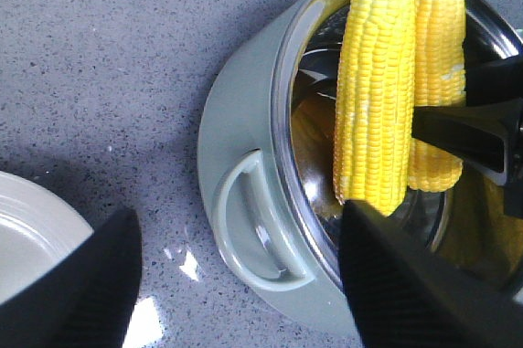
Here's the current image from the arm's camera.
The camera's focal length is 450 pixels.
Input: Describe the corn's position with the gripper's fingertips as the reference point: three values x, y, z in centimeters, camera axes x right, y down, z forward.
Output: [8.0, -6.2, 14.5]
